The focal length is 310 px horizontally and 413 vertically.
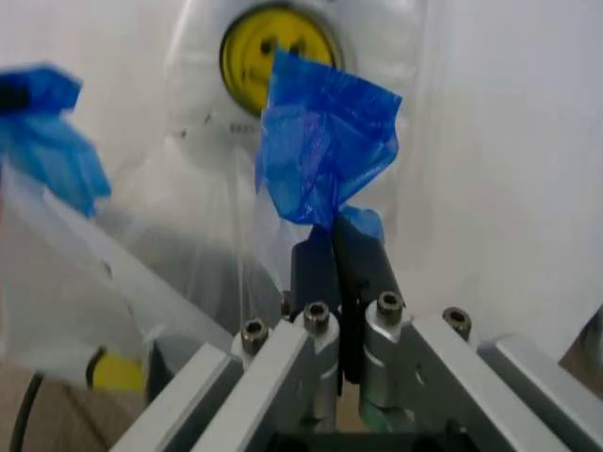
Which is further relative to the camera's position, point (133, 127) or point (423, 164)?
point (133, 127)

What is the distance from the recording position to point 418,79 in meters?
0.379

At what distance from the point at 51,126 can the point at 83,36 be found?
1.489 feet

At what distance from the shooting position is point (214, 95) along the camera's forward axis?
0.425 meters

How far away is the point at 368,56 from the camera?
1.261 feet

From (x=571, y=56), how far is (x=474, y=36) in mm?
103

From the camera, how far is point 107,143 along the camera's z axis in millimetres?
647

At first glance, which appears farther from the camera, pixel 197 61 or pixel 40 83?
pixel 197 61

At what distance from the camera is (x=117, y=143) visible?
2.093 feet

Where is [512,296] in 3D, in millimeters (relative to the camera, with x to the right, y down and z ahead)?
(352, 84, 502)

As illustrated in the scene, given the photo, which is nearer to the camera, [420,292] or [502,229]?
[502,229]

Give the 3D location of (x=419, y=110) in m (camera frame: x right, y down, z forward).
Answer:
(0.164, -0.120, 0.415)

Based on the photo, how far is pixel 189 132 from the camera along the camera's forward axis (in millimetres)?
445

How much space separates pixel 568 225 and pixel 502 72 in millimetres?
199

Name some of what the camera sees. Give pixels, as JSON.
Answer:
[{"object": "crumpled blue strip", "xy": [326, 155]}]

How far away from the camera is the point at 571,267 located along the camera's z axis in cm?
45.0

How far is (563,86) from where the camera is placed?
0.356 metres

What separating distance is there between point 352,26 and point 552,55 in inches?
9.04
